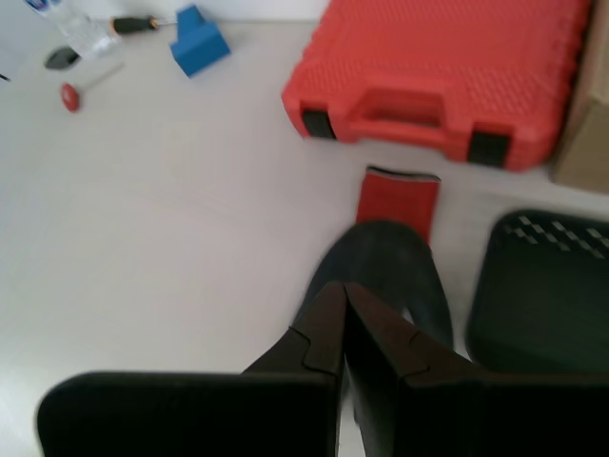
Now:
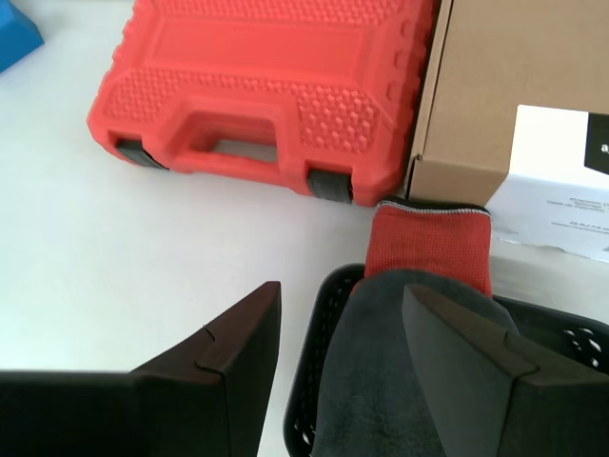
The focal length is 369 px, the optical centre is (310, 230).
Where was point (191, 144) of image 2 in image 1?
[364, 115]
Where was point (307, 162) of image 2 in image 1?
[475, 122]
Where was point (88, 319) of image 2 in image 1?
[257, 252]
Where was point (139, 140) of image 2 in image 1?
[323, 109]
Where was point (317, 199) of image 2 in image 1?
[464, 164]
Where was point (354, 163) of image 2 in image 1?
[517, 122]
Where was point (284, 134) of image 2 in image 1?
[454, 102]
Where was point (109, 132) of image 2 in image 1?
[301, 102]
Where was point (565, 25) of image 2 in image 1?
out of view
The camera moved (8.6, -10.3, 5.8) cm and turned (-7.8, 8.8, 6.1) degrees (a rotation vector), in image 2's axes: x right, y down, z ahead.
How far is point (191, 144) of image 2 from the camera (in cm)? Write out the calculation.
Same point in image 1: (364, 115)
Lens distortion: small
With the camera's turn undone = (364, 115) rotated by (7.8, -8.8, -6.1) degrees = (293, 56)
Shift in x = 293 − 191 = 102 px
Pixels from centre = 293 − 310 = -17 px
Depth = (focal length × move right − pixels from centre × move ahead) ÷ shift = (369 × 8.6 − (-17) × 5.8) ÷ 102 = (3173.4 − (-98.6)) ÷ 102 = 3272 ÷ 102 = 32.1 cm
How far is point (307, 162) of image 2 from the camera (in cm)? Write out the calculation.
Same point in image 1: (475, 122)
Lens distortion: small
With the camera's turn undone = (475, 122) rotated by (7.8, -8.8, -6.1) degrees = (403, 58)
Shift in y = 58 − 162 = -104 px
Pixels from centre = 58 − 230 = -172 px
Depth = (focal length × move down − pixels from centre × move ahead) ÷ shift = (369 × (-10.3) − (-172) × 5.8) ÷ (-104) = (-3800.7 − (-997.6)) ÷ (-104) = -2803.1 ÷ (-104) = 27.0 cm
